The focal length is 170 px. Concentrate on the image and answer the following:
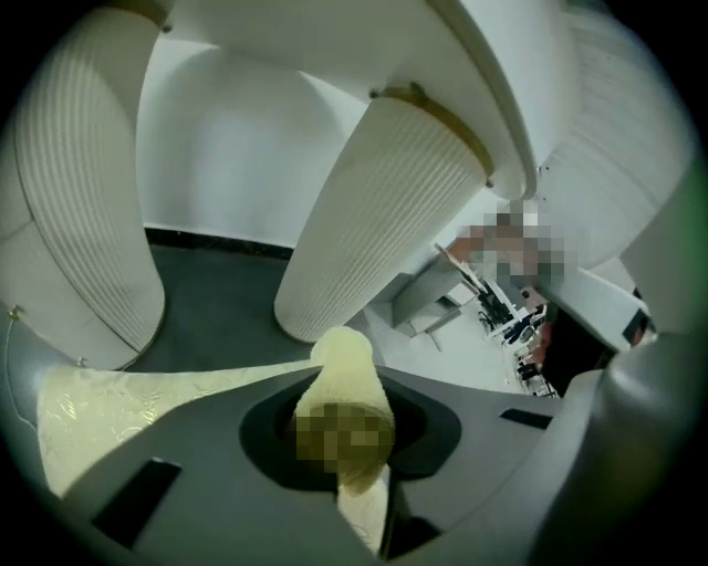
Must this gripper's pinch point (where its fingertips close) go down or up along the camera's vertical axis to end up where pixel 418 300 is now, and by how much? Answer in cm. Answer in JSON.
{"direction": "down", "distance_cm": 8.0}

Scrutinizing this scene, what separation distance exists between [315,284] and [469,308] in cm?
355.3

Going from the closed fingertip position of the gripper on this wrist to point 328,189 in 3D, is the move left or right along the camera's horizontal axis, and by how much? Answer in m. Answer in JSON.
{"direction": "left", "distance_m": 0.054}

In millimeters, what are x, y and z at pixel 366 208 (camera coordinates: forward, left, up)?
(266, -27, 127)

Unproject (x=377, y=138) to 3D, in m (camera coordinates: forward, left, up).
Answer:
(0.208, -0.042, 0.225)

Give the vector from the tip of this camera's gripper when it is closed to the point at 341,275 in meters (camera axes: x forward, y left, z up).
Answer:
(0.251, 0.029, 0.071)

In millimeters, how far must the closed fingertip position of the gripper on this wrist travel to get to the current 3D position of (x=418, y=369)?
1468

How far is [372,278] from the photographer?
37.4 cm

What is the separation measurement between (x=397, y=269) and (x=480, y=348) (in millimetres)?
2856

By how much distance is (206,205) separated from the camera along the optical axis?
1.529 feet

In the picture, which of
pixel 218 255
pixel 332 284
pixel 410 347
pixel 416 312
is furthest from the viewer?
pixel 410 347

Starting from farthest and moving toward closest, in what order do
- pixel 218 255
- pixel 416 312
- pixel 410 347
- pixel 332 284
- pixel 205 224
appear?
pixel 410 347 → pixel 416 312 → pixel 218 255 → pixel 205 224 → pixel 332 284

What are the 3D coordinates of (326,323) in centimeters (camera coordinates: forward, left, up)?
(49.9, 7.4, -12.2)

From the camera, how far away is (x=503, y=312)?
3012mm

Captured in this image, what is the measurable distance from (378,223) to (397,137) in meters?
0.139

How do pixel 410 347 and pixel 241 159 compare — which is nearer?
pixel 241 159

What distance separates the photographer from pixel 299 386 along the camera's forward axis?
79 mm

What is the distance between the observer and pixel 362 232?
291 mm

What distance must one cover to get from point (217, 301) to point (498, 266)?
145.08 inches

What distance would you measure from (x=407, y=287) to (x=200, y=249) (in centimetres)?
148.8

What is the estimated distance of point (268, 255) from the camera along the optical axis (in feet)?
2.477

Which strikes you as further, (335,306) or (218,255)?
(218,255)

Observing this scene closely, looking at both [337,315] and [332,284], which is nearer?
[332,284]

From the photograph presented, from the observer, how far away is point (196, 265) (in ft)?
1.742

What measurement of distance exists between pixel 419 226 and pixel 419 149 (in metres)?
0.127

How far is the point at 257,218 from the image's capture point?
0.601 meters

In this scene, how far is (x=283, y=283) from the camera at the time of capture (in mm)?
512
